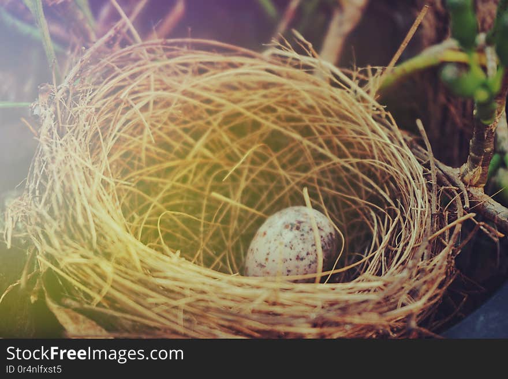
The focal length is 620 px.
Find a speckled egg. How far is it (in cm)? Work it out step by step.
Location: (291, 244)
Opposite edges: (246, 261), (333, 229)
Size in pixels = √((333 − 246)² + (261 − 229)²) = 93 px
True size ≈ 1.9 cm
Distance from the camera = focal length × true size ÷ size in pixels = 620 × 1.9 ÷ 93 = 12.7 cm
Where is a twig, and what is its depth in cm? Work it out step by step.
Location: (432, 175)
Opposite edges: (419, 119), (434, 229)
Size in pixels = √((434 − 419)² + (229 − 119)²) = 111 px
True size ≈ 2.1 cm
Distance from the camera = focal length × true size ÷ size in pixels = 620 × 2.1 ÷ 111 = 11.7 cm
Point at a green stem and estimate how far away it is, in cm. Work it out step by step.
Location: (424, 63)
Opposite edges: (381, 79), (477, 53)
Size in pixels = √((477 − 381)² + (79 − 53)²) = 99 px
True size ≈ 2.3 cm
Distance from the camera = focal length × true size ÷ size in pixels = 620 × 2.3 ÷ 99 = 14.4 cm
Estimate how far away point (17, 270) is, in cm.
11.9
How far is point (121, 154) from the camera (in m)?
0.135
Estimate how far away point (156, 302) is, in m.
0.107
